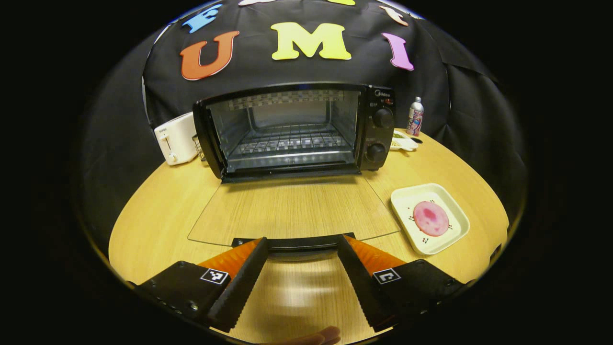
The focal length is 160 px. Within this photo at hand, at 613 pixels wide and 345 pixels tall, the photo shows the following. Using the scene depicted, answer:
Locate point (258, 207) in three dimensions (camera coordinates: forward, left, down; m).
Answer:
(0.228, 0.071, 0.056)

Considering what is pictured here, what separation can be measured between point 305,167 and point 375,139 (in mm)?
129

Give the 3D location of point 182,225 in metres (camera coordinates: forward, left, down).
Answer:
(0.192, 0.215, 0.101)

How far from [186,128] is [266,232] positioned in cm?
39.9

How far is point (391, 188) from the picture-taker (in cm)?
24.3

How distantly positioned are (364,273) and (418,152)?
1.414ft

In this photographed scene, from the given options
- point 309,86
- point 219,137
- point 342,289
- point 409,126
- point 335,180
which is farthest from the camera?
point 409,126

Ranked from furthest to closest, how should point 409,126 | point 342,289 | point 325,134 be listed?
point 409,126 > point 325,134 > point 342,289

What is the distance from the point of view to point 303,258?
14.8cm

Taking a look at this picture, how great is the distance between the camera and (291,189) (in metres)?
0.259

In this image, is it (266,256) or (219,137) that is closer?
(266,256)

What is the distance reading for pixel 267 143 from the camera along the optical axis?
1.034ft

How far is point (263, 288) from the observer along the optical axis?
4.84 inches

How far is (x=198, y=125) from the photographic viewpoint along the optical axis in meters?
0.187

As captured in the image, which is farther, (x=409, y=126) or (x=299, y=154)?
(x=409, y=126)

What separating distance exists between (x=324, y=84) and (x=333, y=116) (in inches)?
7.87

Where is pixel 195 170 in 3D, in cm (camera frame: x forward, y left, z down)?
(32.9, 28.5, -1.4)

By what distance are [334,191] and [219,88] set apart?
0.615 meters

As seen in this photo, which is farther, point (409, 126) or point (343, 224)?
point (409, 126)

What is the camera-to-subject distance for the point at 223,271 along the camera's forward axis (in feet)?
0.244

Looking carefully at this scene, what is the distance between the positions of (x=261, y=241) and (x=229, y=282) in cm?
7.1

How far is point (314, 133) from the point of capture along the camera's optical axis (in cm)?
35.2

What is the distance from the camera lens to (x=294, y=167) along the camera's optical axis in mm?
257
